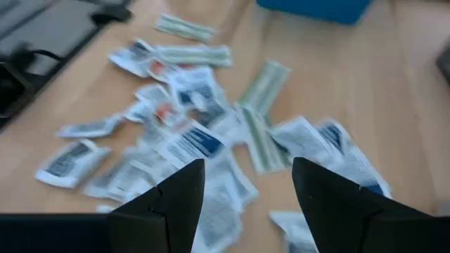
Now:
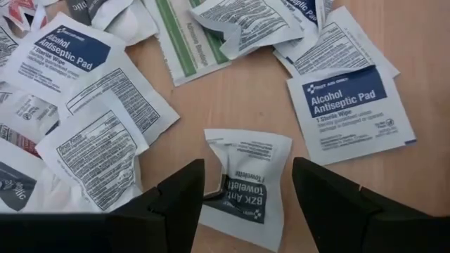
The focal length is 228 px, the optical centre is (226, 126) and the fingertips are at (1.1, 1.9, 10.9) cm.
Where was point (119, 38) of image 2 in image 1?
[228, 140]
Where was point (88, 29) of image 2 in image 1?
[210, 132]
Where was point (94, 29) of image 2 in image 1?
[214, 132]
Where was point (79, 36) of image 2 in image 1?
[206, 135]
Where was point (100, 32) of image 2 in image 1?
[217, 135]
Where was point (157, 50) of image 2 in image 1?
[247, 151]
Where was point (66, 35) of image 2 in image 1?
[199, 134]
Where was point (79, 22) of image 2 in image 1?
[205, 127]
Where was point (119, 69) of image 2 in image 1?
[228, 160]
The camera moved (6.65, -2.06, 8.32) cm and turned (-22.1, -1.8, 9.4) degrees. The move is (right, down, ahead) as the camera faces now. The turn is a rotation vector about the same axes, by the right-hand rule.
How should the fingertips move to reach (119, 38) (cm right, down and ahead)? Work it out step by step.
Match in image 1: (228, 140)
Lens distortion: small
Corrected for the turn = (228, 140) rotated by (22.1, 1.8, -9.4) degrees = (230, 49)
Shift in x = 230 − 119 = 111 px
Pixels from centre = 230 − 226 = 4 px
Depth = (focal length × move right − pixels from centre × move ahead) ÷ shift = (228 × 6.65 − 4 × 8.32) ÷ 111 = (1516.2 − 33.28) ÷ 111 = 1482.92 ÷ 111 = 13.4 cm
Right of the camera = (x − centre x) × depth ÷ focal length = (119 − 226) × 13.4 ÷ 228 = -6.3 cm
Down from the camera = (y − centre y) × depth ÷ focal length = (38 − 126) × 13.4 ÷ 228 = -5.2 cm
Offset = (right, down, depth) − fingertips = (-6.3, -5.2, 13.4) − (1.1, 1.9, 10.9) = (-7.4, -7.1, 2.5) cm
Is that point where the fingertips would close? no
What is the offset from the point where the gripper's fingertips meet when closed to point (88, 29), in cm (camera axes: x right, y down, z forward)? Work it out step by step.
Match in image 1: (210, 132)
Lens distortion: small
Corrected for the turn = (210, 132) rotated by (22.1, 1.8, -9.4) degrees = (210, 43)
Shift in x = 210 − 88 = 122 px
Pixels from centre = 210 − 226 = -16 px
Depth = (focal length × move right − pixels from centre × move ahead) ÷ shift = (228 × 6.65 − (-16) × 8.32) ÷ 122 = (1516.2 − (-133.12)) ÷ 122 = 1649.32 ÷ 122 = 13.5 cm
Right of the camera ≈ -8.3 cm
Down from the camera ≈ -5.9 cm
Offset = (right, down, depth) − fingertips = (-8.3, -5.9, 13.5) − (1.1, 1.9, 10.9) = (-9.4, -7.8, 2.6) cm
Is that point where the fingertips would close? no
